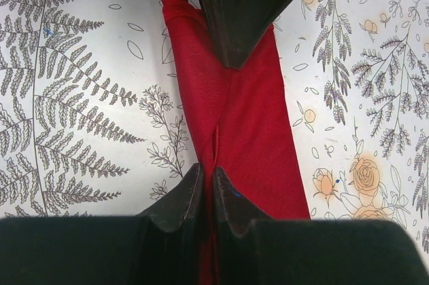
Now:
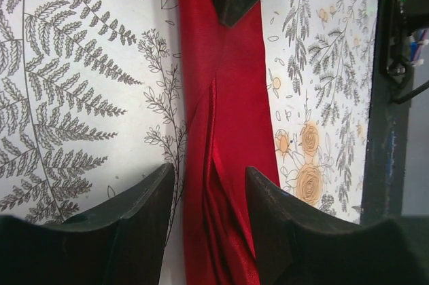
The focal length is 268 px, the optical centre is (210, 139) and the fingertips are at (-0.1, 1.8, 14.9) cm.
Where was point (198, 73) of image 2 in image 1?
[199, 123]
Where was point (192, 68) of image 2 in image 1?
[192, 118]
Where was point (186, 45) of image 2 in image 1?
[184, 96]
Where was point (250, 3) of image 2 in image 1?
[254, 39]
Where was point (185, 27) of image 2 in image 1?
[180, 78]
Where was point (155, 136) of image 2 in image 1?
[161, 192]
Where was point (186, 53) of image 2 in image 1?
[185, 104]
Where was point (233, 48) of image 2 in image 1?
[243, 88]
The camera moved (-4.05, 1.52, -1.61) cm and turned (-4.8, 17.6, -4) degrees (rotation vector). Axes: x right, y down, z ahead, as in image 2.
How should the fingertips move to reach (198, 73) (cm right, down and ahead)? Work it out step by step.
Same point in image 1: (199, 123)
Lens distortion: small
With the camera's turn undone = (199, 123) rotated by (4.8, -17.6, 4) degrees = (114, 95)
Shift in x = 114 − 198 = -84 px
Pixels from centre = 114 − 210 = -96 px
Depth = (focal length × move right − pixels from centre × move ahead) / shift = (268 × (-4.05) − (-96) × (-1.61)) / (-84) = (-1085.4 − 154.56) / (-84) = -1239.96 / (-84) = 14.8 cm
Right of the camera = (x − centre x) × depth / focal length = (198 − 210) × 14.8 / 268 = -0.7 cm
Down from the camera = (y − centre y) × depth / focal length = (73 − 139) × 14.8 / 268 = -3.6 cm
Offset = (right, down, depth) − fingertips = (-0.7, -3.6, 14.8) − (-0.1, 1.8, 14.9) = (-0.6, -5.4, -0.1) cm
Would closing now pinch that exact spot? no
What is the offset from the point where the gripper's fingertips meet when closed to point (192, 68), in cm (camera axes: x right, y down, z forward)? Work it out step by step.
Same point in image 1: (192, 118)
Lens distortion: small
With the camera's turn undone = (192, 118) rotated by (4.8, -17.6, 4) degrees = (107, 88)
Shift in x = 107 − 192 = -85 px
Pixels from centre = 107 − 210 = -103 px
Depth = (focal length × move right − pixels from centre × move ahead) / shift = (268 × (-4.05) − (-103) × (-1.61)) / (-85) = (-1085.4 − 165.83) / (-85) = -1251.23 / (-85) = 14.7 cm
Right of the camera = (x − centre x) × depth / focal length = (192 − 210) × 14.7 / 268 = -1.0 cm
Down from the camera = (y − centre y) × depth / focal length = (68 − 139) × 14.7 / 268 = -3.9 cm
Offset = (right, down, depth) − fingertips = (-1.0, -3.9, 14.7) − (-0.1, 1.8, 14.9) = (-0.9, -5.7, -0.2) cm
Would closing now pinch that exact spot? no
